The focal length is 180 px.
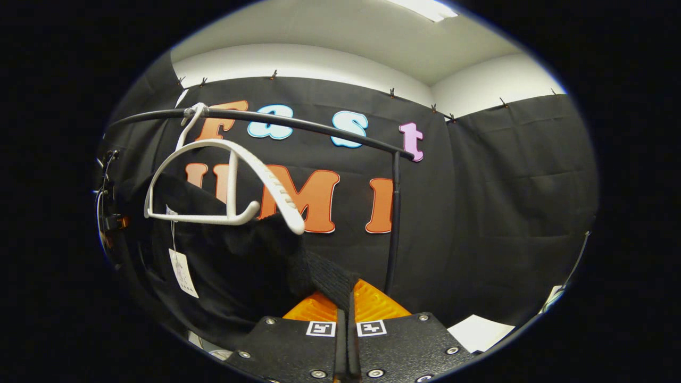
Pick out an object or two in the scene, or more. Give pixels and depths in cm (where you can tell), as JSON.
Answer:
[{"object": "paper tag", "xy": [182, 272]}, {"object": "bare white hanger", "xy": [229, 180]}, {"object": "black rail", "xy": [298, 125], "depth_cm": 25.0}, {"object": "white sheet", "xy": [479, 332]}]

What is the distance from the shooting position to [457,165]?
1.013 meters

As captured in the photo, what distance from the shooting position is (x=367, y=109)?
0.926 meters

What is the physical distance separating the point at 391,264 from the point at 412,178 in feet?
2.407

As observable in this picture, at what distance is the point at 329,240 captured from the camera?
0.779 metres

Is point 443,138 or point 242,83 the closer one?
point 242,83

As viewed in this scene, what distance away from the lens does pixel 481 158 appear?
2.767ft

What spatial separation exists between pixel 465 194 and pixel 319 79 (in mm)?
1319

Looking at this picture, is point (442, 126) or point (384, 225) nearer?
point (384, 225)

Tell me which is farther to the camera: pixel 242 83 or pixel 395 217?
pixel 242 83

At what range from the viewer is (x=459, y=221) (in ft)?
3.140

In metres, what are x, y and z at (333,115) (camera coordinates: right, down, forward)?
(-0.049, -0.516, 0.862)

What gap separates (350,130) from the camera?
0.878 metres

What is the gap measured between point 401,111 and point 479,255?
122.9 cm

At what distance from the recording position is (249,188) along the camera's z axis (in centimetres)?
70.7

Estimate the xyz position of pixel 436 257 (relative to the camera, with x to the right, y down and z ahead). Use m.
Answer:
(0.619, 0.457, 0.923)

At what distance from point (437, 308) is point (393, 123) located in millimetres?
1585

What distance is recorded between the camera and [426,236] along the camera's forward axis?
36.16 inches
